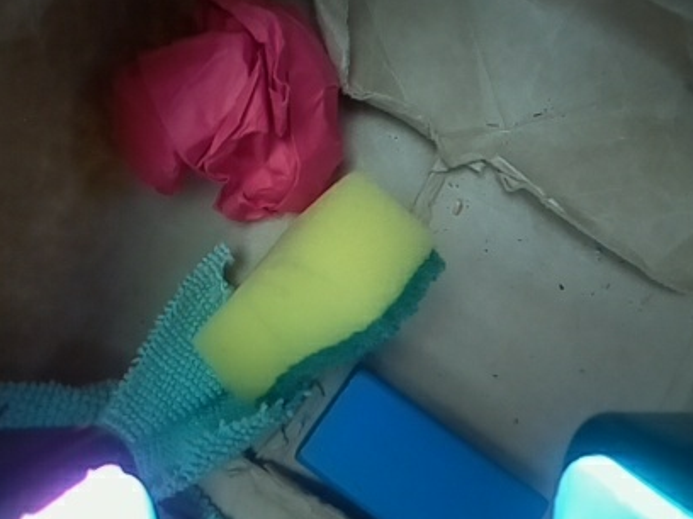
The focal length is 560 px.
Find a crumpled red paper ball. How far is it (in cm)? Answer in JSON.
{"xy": [235, 104], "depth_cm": 11.4}
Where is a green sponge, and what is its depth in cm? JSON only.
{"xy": [320, 285], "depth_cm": 11.1}
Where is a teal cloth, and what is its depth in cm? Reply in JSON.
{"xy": [167, 406], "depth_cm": 13.4}
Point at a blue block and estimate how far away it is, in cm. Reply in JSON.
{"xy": [416, 474], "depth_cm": 14.2}
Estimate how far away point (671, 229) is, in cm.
15.3
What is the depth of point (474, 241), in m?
0.16
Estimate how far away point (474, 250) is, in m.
0.16
